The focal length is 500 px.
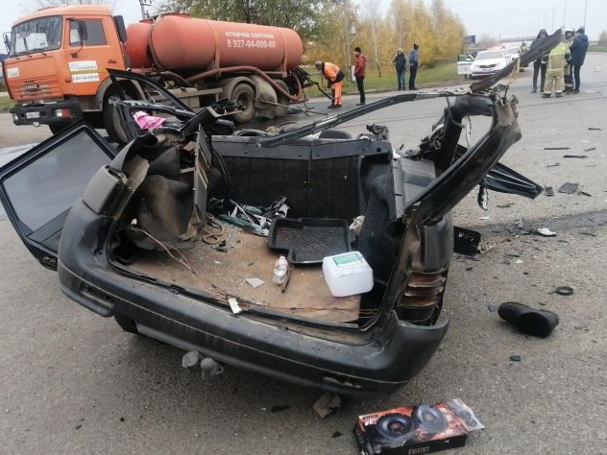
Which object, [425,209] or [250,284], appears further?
[250,284]

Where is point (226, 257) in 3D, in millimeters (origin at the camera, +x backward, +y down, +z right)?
(-2963, 180, -458)

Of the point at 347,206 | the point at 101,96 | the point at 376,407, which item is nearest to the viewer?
the point at 376,407

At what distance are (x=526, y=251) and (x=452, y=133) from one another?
1481 mm

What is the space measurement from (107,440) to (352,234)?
6.29 ft

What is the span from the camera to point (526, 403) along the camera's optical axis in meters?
2.38

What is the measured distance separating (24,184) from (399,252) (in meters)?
2.91

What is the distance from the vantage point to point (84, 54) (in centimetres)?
1133

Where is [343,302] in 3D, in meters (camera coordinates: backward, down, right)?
(-2.52, 0.38, 0.20)

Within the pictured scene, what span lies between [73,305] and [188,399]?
162cm

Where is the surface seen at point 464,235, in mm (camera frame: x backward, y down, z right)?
(-3950, 66, 1284)

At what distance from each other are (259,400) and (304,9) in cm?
2687

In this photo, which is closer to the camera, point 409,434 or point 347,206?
point 409,434

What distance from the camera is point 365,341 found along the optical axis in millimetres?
2195

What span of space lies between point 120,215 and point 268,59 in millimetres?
13816

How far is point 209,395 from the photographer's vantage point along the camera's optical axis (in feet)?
8.66

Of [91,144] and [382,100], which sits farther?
[91,144]

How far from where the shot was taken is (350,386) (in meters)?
2.14

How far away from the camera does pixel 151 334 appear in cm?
232

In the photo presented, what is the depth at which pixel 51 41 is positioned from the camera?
11285mm

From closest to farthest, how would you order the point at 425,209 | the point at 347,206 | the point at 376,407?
the point at 425,209 → the point at 376,407 → the point at 347,206

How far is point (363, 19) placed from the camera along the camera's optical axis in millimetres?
47864

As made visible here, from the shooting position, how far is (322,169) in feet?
12.2
